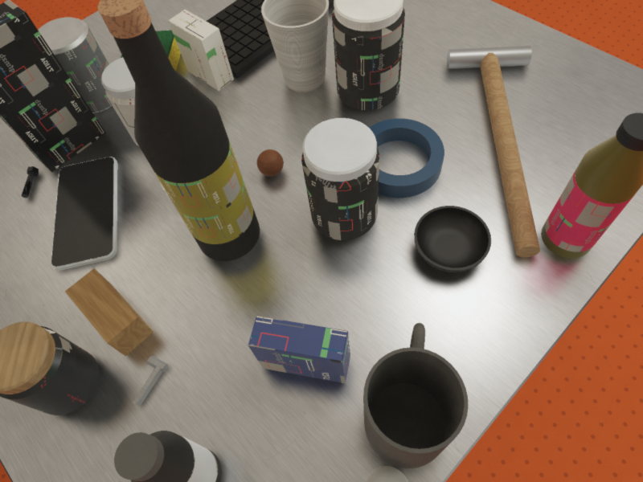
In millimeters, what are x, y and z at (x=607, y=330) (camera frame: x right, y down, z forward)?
(705, 221, 1204)

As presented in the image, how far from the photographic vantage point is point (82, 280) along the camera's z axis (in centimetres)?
52.1

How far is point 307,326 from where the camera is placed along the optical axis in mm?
441

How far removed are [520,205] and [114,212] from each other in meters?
0.485

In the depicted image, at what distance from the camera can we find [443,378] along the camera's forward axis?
0.411 metres

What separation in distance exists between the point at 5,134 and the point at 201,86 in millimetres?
290

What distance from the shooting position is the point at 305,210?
59.5 centimetres

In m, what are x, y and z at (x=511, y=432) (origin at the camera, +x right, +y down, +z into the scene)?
(0.431, 0.434, 1.104)

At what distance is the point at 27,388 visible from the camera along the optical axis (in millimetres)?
422

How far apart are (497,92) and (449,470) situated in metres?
0.459

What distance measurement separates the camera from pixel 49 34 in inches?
24.99

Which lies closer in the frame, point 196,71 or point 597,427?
point 196,71

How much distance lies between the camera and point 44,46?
0.562 m

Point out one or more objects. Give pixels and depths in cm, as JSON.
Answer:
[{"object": "jar", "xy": [368, 51], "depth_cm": 58.2}, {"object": "bolt", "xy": [30, 180], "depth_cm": 64.5}, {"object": "cup", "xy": [299, 41], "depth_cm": 61.5}, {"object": "ball", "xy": [270, 162], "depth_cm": 60.0}]

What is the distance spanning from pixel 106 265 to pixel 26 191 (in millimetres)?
169

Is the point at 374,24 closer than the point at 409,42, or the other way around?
the point at 374,24

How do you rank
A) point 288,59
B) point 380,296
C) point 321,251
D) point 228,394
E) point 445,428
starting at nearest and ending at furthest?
point 445,428 < point 228,394 < point 380,296 < point 321,251 < point 288,59

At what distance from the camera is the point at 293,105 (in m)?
0.688
